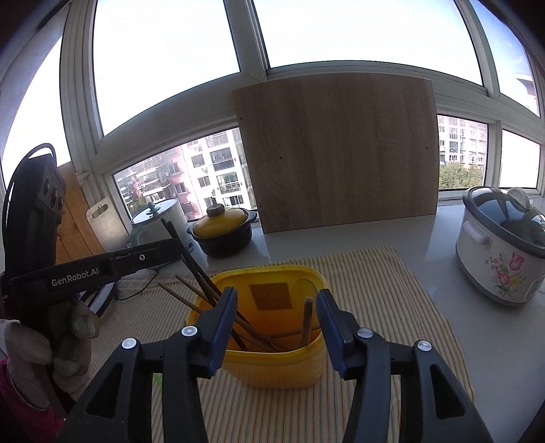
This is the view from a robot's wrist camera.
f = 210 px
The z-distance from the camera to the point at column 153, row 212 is 542 mm.
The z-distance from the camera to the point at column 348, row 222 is 573 mm.
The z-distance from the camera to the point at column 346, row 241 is 504 mm.
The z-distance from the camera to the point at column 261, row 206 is 578 mm.
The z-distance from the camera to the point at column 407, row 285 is 331 mm.
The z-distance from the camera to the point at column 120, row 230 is 711 mm.
